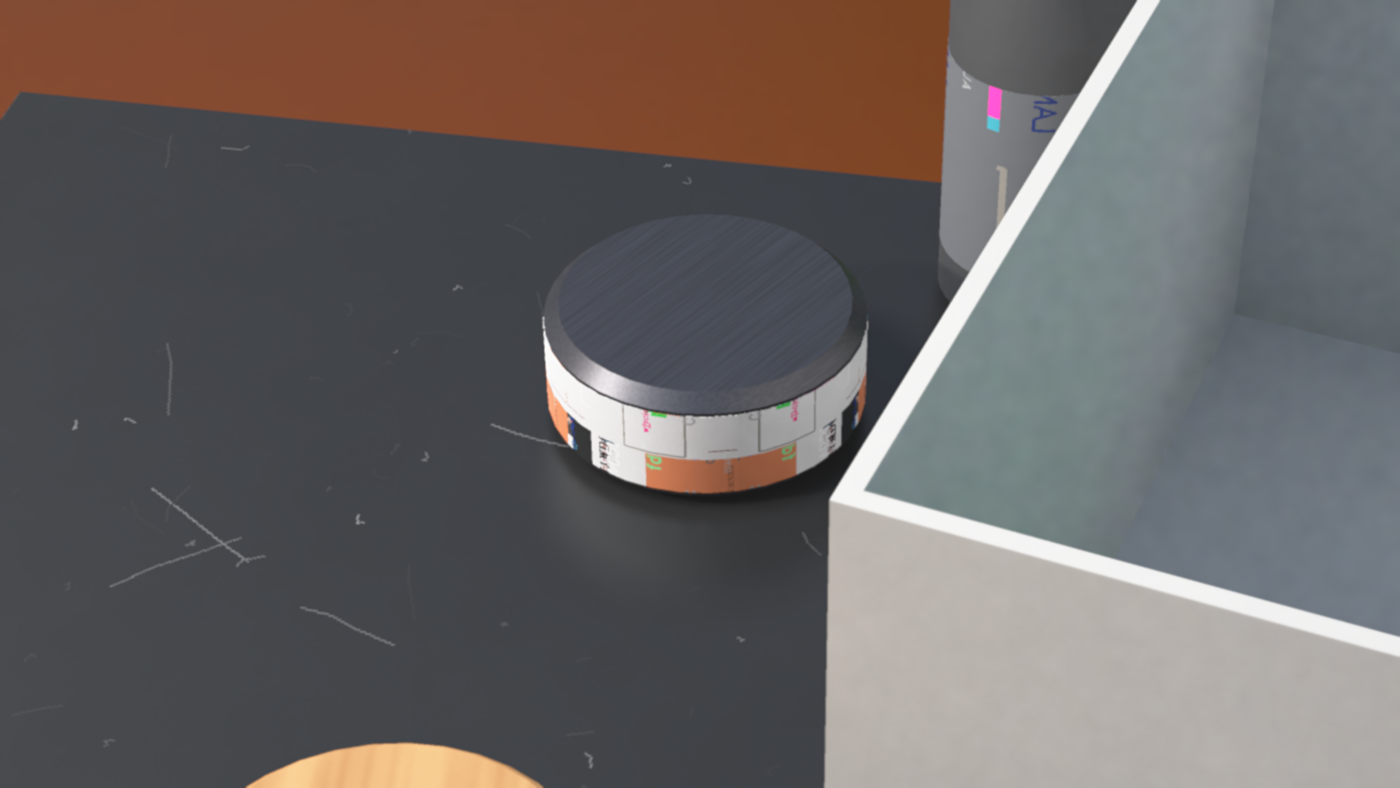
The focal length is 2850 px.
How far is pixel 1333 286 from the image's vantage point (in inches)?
30.33

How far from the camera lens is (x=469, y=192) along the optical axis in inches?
33.31

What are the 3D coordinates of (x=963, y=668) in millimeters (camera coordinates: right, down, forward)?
(45, 47, 487)

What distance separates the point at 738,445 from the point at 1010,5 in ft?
0.438

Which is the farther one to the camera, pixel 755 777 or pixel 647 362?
pixel 647 362

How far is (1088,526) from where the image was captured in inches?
26.36

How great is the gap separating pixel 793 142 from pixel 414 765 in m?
1.988

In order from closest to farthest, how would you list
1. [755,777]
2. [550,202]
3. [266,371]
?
[755,777], [266,371], [550,202]

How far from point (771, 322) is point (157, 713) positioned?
0.185 metres

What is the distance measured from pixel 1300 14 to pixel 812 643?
0.668 ft

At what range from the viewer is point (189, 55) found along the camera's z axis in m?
2.617

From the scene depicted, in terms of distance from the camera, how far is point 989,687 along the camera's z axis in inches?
19.18

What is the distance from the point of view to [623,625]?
2.297 feet

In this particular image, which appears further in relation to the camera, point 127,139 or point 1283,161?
point 127,139

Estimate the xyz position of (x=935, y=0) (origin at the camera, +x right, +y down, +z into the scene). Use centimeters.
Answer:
(22.1, -36.9, 267.3)

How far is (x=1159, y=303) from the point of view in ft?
2.241

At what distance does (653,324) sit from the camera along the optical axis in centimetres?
73.7
